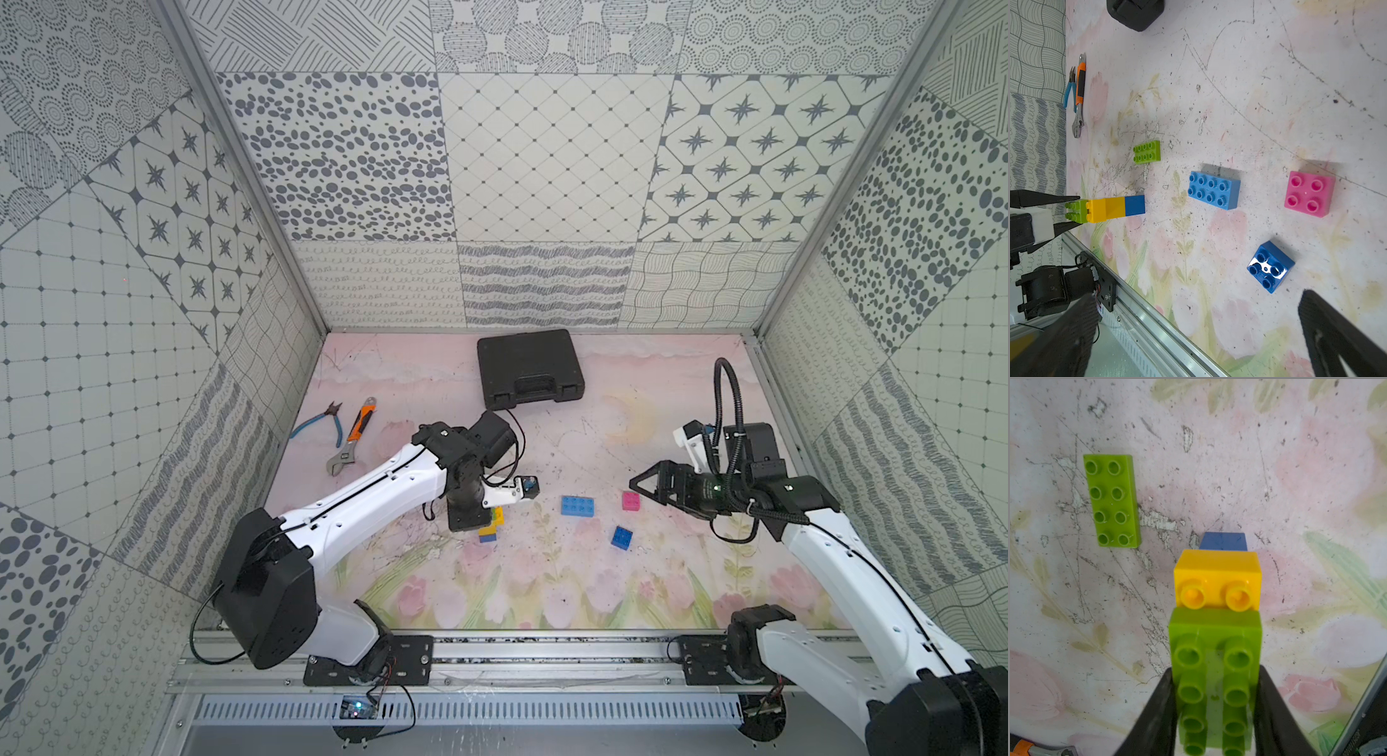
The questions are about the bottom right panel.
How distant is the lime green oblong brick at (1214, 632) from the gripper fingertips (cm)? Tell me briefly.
Right now, the lime green oblong brick at (1214, 632) is 3.5 centimetres from the gripper tips.

